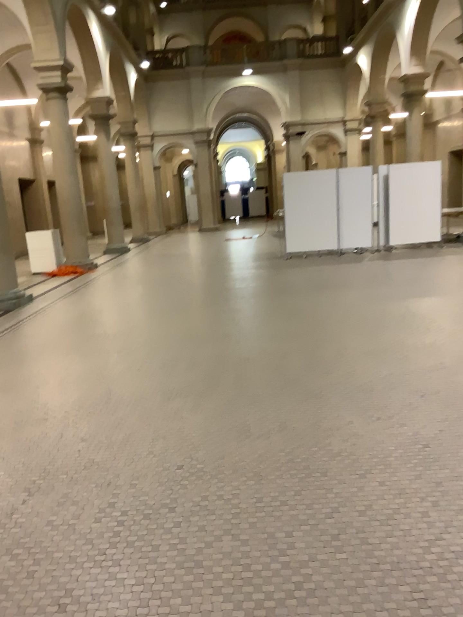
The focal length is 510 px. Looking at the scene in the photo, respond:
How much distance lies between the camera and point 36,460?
3104mm

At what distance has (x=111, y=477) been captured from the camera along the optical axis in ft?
9.30

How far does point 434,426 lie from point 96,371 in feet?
9.44

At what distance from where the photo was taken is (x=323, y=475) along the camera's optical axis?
272 cm

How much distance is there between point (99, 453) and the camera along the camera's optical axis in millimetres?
3119

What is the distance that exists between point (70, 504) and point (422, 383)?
2.60m

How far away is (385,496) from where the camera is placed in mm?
2486

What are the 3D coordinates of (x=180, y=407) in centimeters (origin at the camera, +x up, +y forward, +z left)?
(-76, 371, 36)

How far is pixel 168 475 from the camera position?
9.25ft

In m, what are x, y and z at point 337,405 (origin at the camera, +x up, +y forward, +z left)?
(-0.72, 3.57, -0.75)

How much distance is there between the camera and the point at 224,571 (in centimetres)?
208

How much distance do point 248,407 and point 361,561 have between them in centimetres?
165

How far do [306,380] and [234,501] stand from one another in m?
1.67

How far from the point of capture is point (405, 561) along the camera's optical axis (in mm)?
2055

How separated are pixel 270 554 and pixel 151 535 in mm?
549

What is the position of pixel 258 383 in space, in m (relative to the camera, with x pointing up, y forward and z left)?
(-0.65, 4.08, -0.22)

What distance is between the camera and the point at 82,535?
2.36 metres
